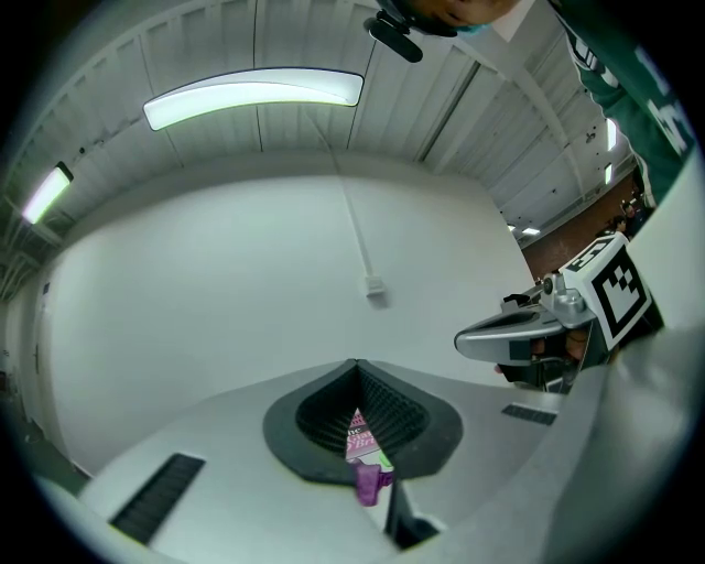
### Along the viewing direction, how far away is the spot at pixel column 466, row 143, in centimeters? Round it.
In this image, the depth of the spot at pixel column 466, row 143 is roughly 129 centimeters.

